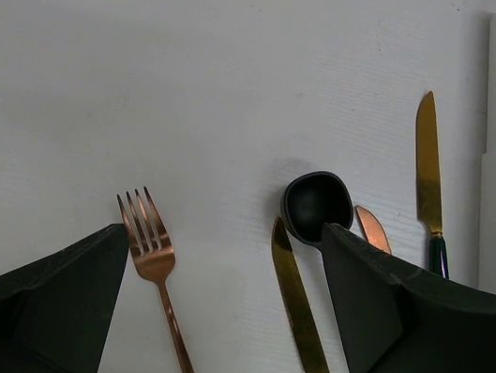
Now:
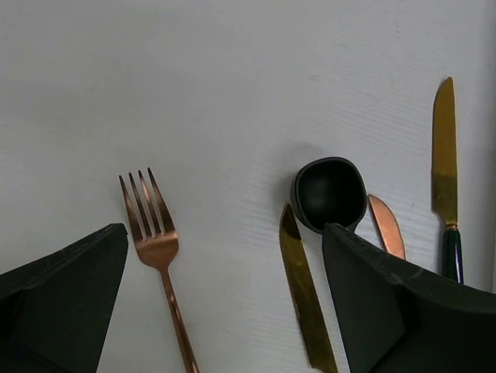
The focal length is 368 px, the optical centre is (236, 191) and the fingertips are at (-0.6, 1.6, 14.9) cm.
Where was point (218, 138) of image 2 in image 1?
[211, 155]
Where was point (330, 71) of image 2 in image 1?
[316, 89]
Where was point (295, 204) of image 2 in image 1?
[285, 217]
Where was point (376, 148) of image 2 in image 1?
[362, 161]
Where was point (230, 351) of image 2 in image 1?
[226, 361]
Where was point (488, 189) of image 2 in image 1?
[470, 197]
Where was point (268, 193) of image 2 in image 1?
[260, 206]
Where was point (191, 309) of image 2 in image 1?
[188, 320]
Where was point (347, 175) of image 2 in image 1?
[334, 188]
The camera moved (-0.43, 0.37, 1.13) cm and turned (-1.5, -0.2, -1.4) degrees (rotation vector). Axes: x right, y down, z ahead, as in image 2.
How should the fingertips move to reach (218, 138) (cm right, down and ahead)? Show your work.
In image 1: (211, 155)
Lens distortion: small
With the camera's turn undone = (211, 155) rotated by (1.5, 0.2, 1.4) degrees = (213, 145)
Disparity in y = 145 - 138 = 7 px, too small to triangulate
Estimated depth ≈ 25.2 cm
Right of the camera = (x - centre x) × depth / focal length = (218 - 236) × 25.2 / 368 = -1.2 cm
Down from the camera = (y - centre y) × depth / focal length = (138 - 191) × 25.2 / 368 = -3.6 cm
From the fingertips = (right, down, depth) - fingertips = (-1.2, -3.6, 25.2) - (-0.6, 1.6, 14.9) = (-0.6, -5.2, 10.3) cm
Between the fingers? no
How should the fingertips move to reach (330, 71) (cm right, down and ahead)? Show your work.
In image 1: (316, 89)
Lens distortion: small
With the camera's turn undone = (316, 89) rotated by (1.5, 0.2, 1.4) degrees = (321, 80)
Disparity in x = 321 - 330 = -9 px, too small to triangulate
Estimated depth ≈ 27.0 cm
Right of the camera = (x - centre x) × depth / focal length = (330 - 236) × 27.0 / 368 = 6.9 cm
Down from the camera = (y - centre y) × depth / focal length = (71 - 191) × 27.0 / 368 = -8.8 cm
From the fingertips = (right, down, depth) - fingertips = (6.9, -8.8, 27.0) - (-0.6, 1.6, 14.9) = (7.5, -10.4, 12.1) cm
Between the fingers? no
